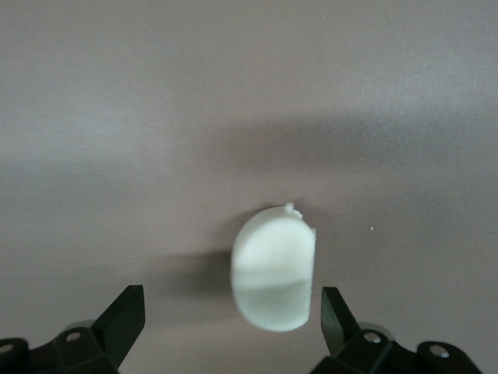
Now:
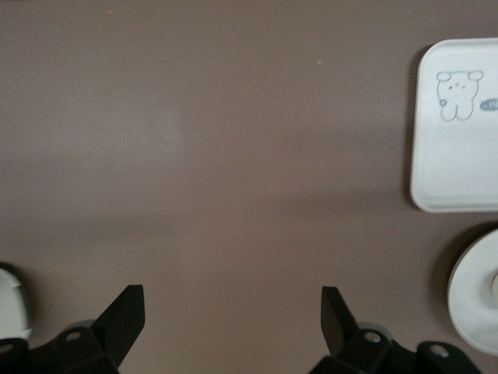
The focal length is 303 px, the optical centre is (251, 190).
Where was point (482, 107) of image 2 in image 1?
out of view
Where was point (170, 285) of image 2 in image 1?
[145, 350]
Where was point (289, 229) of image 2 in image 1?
[417, 203]
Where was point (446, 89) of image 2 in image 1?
out of view
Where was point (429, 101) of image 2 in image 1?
out of view
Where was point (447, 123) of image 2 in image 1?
out of view
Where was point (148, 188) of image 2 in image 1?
[74, 118]
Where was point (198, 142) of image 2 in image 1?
out of view
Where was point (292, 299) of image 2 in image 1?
hidden
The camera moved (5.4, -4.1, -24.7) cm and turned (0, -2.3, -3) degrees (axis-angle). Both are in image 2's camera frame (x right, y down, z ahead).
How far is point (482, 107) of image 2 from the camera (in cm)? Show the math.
In image 1: out of view, so can't triangulate
Depth by eye ≈ 39.2 cm
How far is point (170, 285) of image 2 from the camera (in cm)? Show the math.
In image 1: (145, 350)
Lens distortion: small
Without the rotation = (145, 350) rotated by (0, 2.3, 3) degrees = (150, 342)
Disparity in y = 342 - 285 = 57 px
Pixels from centre = 342 - 190 = 152 px
Depth = (focal length · move down - pixels from centre · move ahead) / disparity = (303 · (-4.1) - 152 · (-24.7)) / 57 = (-1242.3 - (-3754.4)) / 57 = 2512.1 / 57 = 44.1 cm
